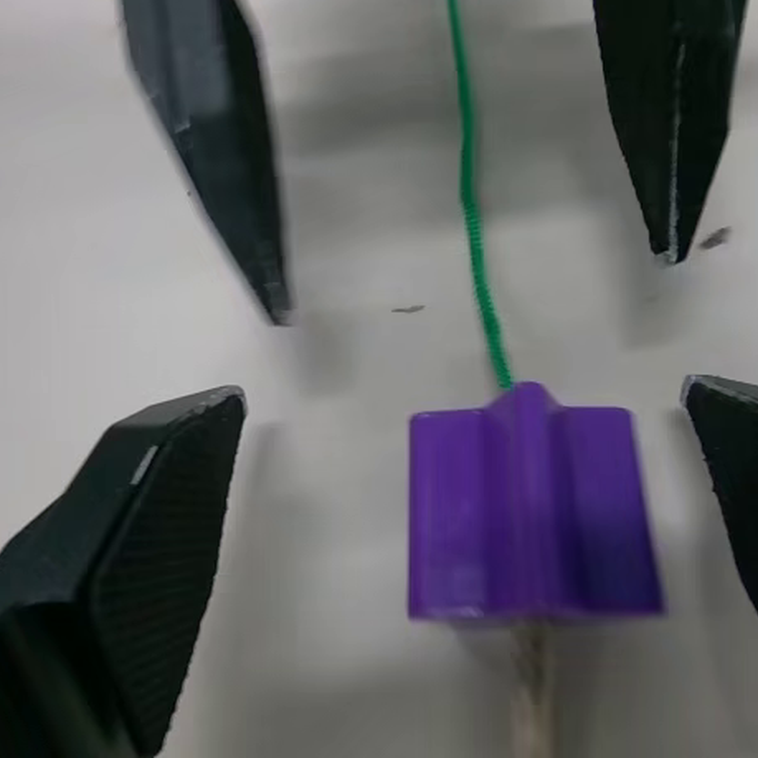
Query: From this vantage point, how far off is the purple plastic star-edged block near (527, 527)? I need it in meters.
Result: About 0.084 meters.
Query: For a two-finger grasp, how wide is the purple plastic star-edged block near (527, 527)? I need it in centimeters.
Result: Approximately 3.3 centimeters.
